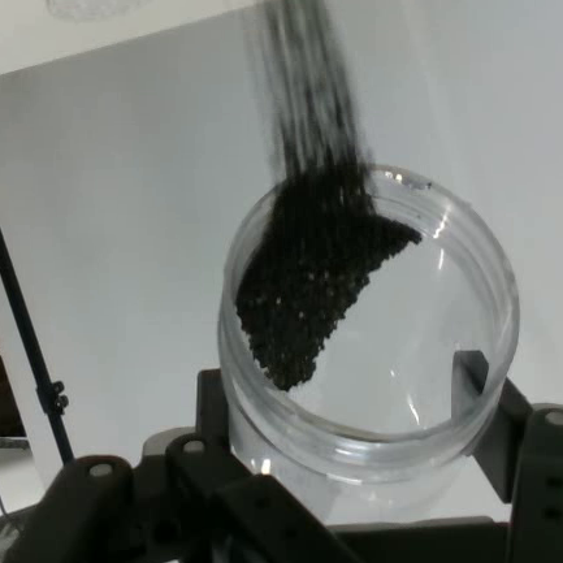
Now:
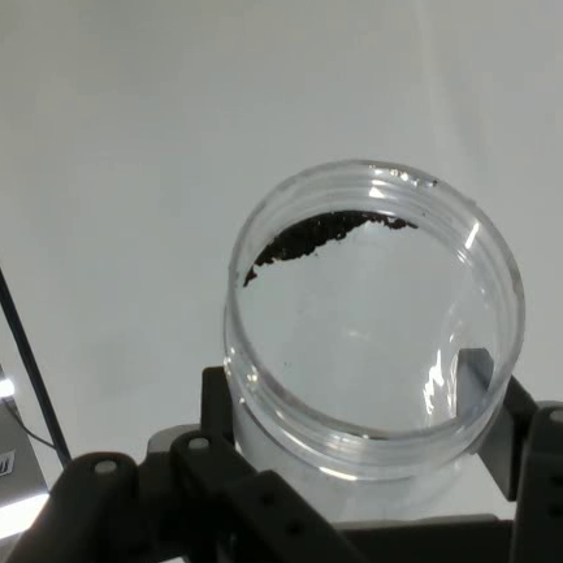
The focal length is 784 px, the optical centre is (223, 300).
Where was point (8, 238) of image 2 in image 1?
[86, 450]
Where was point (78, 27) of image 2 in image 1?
[155, 252]
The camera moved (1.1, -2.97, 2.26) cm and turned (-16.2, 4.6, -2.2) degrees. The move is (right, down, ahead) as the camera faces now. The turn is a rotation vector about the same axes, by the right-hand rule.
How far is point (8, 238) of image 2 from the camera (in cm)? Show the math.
In image 1: (86, 450)
Lens distortion: small
With the camera's turn undone = (86, 450) rotated by (16.2, -4.6, 2.2) degrees = (20, 220)
Parallax in y = 220 − 238 = -18 px
Pixels from centre = 220 − 300 = -80 px
Depth = (focal length × move down − pixels from centre × move ahead) ÷ parallax = (784 × (-2.97) − (-80) × 2.26) ÷ (-18) = (-2328.48 − (-180.8)) ÷ (-18) = -2147.68 ÷ (-18) = 119.3 cm
